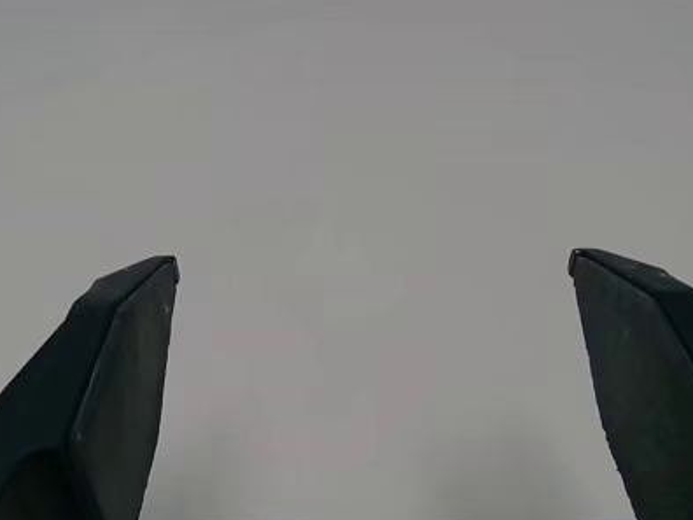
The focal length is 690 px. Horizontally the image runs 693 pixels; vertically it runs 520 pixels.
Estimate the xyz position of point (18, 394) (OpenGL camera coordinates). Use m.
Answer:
(-0.041, -0.017, -0.084)

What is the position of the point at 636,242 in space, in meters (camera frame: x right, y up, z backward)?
(0.108, 0.007, -0.260)

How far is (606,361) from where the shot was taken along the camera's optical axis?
114 mm

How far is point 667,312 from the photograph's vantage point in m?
0.099

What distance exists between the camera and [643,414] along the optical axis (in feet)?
0.329

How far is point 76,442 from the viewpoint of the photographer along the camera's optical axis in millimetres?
79

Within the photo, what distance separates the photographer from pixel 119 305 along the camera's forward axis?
0.335 feet

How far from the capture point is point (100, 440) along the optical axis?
8.6 centimetres

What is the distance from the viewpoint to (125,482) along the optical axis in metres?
0.093

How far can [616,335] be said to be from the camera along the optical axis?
111mm

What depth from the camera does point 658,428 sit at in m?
0.096

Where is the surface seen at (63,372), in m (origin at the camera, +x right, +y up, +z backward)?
(-0.036, -0.014, -0.088)
